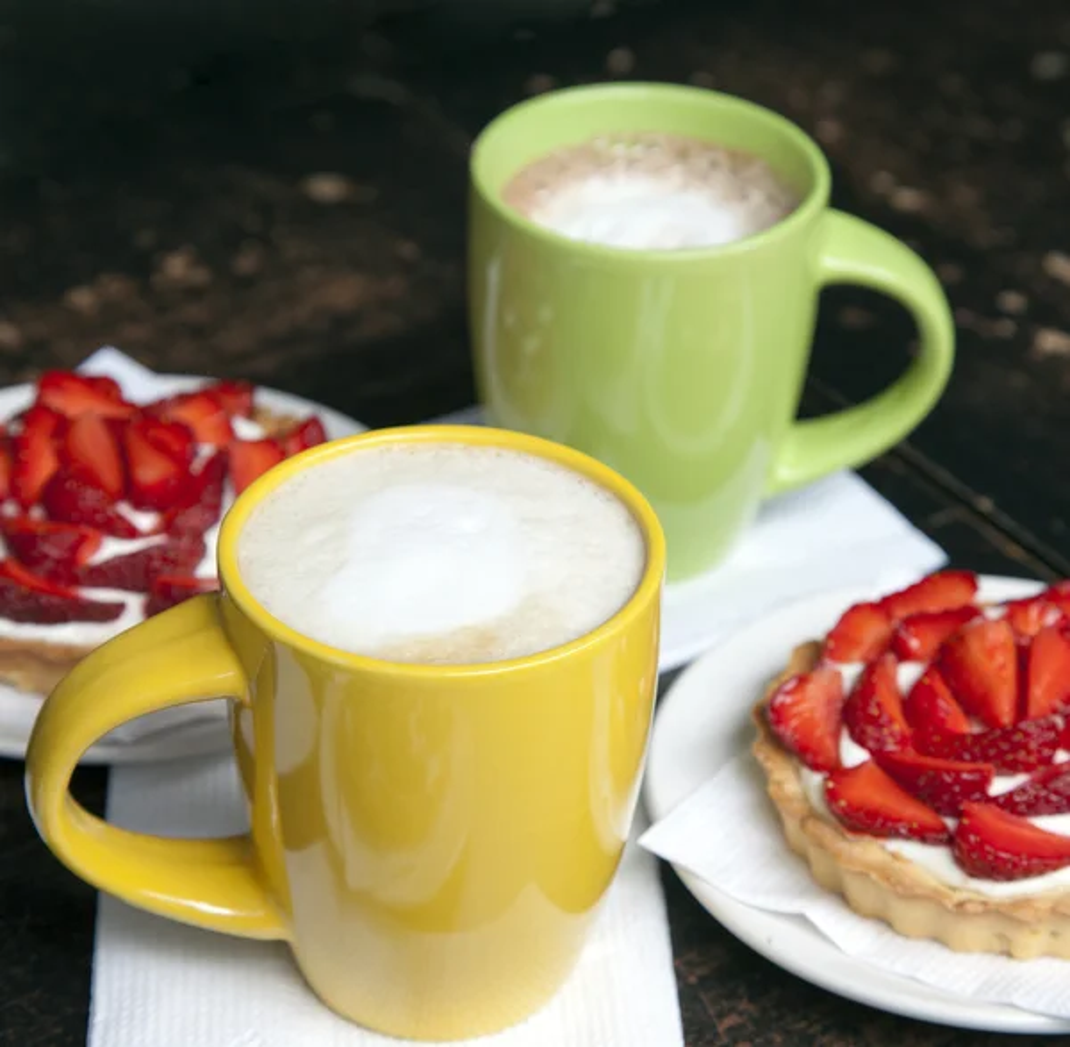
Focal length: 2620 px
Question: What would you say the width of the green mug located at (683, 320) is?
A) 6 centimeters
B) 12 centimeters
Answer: B) 12 centimeters

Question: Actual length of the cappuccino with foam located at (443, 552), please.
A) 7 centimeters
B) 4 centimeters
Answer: A) 7 centimeters

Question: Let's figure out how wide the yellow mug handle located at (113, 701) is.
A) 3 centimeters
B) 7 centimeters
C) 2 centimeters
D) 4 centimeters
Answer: D) 4 centimeters

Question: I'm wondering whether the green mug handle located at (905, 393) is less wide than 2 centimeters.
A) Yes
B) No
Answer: B) No

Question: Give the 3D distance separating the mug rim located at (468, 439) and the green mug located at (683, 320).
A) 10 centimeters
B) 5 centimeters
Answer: A) 10 centimeters

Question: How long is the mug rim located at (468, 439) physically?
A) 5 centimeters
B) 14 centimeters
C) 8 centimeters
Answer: C) 8 centimeters

